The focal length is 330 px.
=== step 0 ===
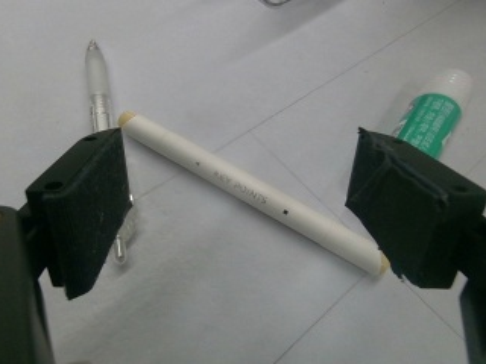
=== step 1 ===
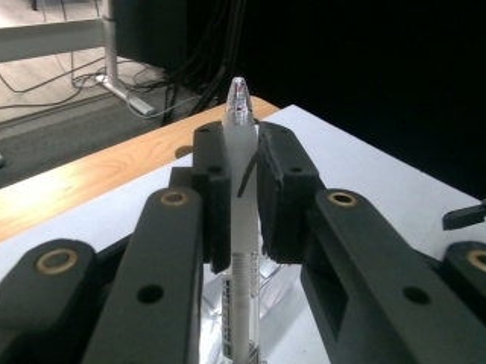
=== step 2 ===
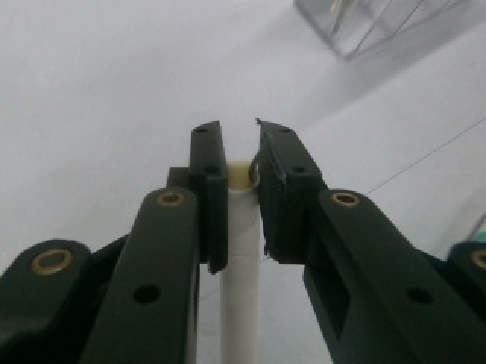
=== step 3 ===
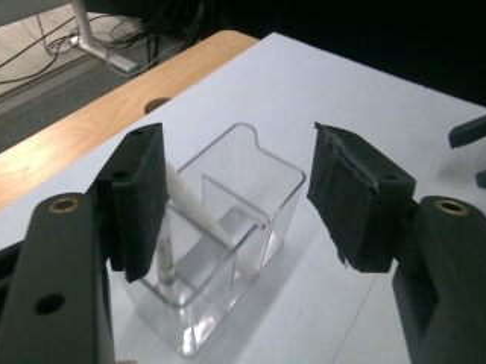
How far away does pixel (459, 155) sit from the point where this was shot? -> 15.2 inches
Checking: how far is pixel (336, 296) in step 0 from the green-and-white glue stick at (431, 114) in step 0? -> 4.0 inches
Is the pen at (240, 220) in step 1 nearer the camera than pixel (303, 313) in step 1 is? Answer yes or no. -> Yes
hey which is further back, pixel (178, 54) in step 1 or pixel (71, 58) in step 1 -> Pixel (71, 58) in step 1
